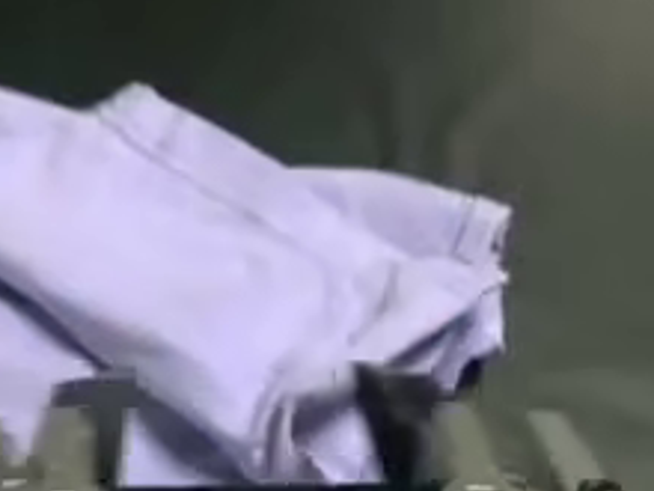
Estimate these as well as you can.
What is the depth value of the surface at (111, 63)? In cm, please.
roughly 38.0 centimeters
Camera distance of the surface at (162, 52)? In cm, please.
roughly 38.9 centimeters
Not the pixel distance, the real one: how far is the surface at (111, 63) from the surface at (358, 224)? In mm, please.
roughly 132 millimeters
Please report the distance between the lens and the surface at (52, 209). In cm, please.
roughly 29.6 centimeters
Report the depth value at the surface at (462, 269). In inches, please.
roughly 12.0 inches
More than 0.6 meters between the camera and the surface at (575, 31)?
nope
